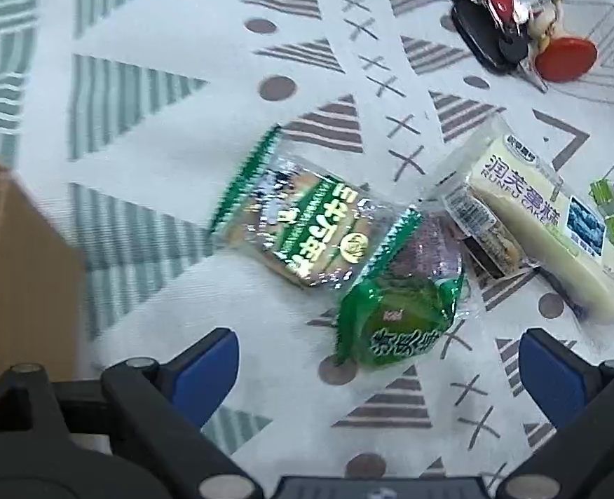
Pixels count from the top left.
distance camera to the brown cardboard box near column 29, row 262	15.1 centimeters
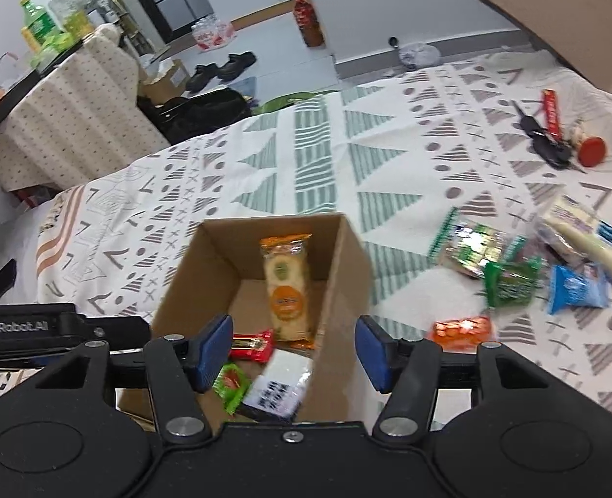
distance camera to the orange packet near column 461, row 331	27.9 centimeters
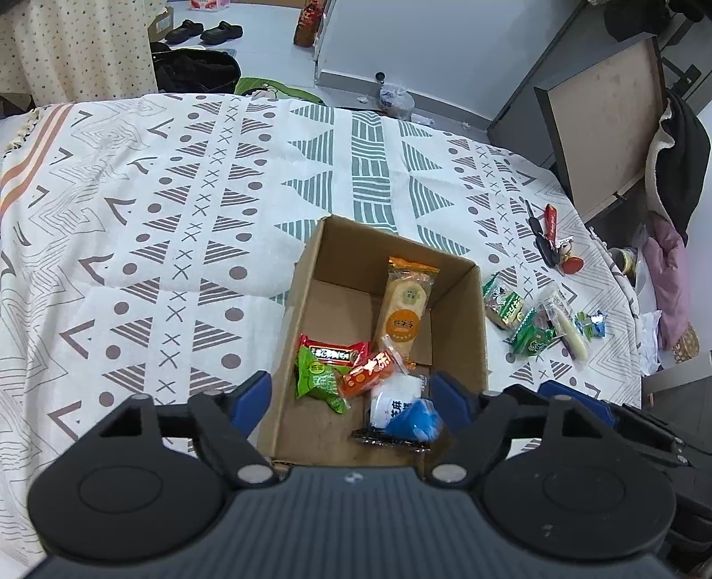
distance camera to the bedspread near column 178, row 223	34.4 centimeters
